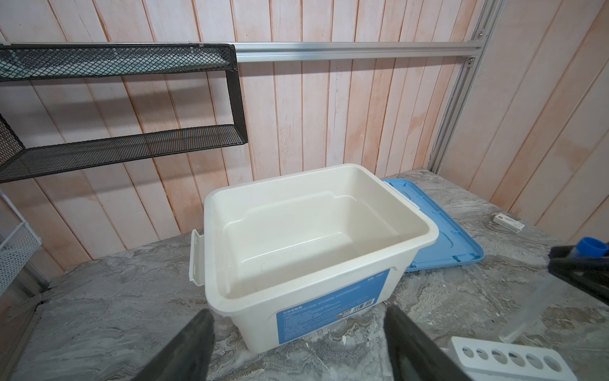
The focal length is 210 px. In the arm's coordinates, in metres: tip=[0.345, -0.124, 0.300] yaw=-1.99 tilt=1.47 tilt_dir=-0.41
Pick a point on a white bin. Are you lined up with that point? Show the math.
White bin: at (314, 241)
Going straight down, the gripper lands: below the image
Error right in the image ≈ 0.034 m
Error up in the image ≈ 0.329 m
Image right, in the arm's axes = (cos(yaw), sin(yaw)) = (cos(-1.99), sin(-1.99)) = (-0.407, -0.913)
Image up, in the arm's axes = (-sin(yaw), cos(yaw)) = (0.913, -0.407)
Move = error right × image right + error up × image up = 0.034 × (-0.407, -0.913) + 0.329 × (0.913, -0.407) = (0.287, -0.165) m
Target = tip + move = (0.345, -0.124) + (0.287, -0.165) = (0.632, -0.289) m
Length of the move = √(0.287² + (-0.165)²) = 0.331 m
Lined up (within 0.02 m)? 0.331 ≥ 0.02, so no
